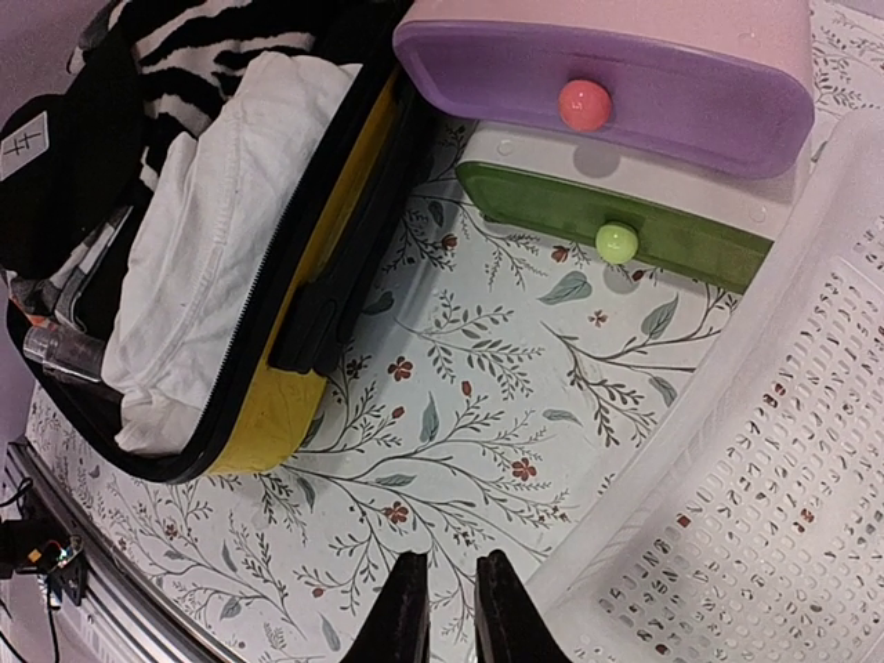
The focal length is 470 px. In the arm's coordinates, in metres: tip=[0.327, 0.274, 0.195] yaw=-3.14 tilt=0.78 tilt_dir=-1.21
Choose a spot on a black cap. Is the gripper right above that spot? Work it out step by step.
Black cap: at (72, 148)
Spot straight below the gripper: (450, 570)
Gap right in the picture ≈ -0.278 m
Gap up in the picture ≈ 0.219 m
Picture right, in the arm's axes = (cos(yaw), sin(yaw)) = (cos(-3.14), sin(-3.14)) = (-1.000, -0.002)
Picture up, in the arm's axes = (-sin(yaw), cos(yaw)) = (0.002, -1.000)
Move = gap right × picture right + gap up × picture up = -0.278 × (-1.000, -0.002) + 0.219 × (0.002, -1.000) = (0.278, -0.218) m
Target = tip + move = (0.327, 0.274) + (0.278, -0.218) = (0.605, 0.056) m
Distance to move = √(0.278² + (-0.218)²) = 0.353 m
Lined up (within 0.02 m)? 0.353 ≥ 0.02, so no
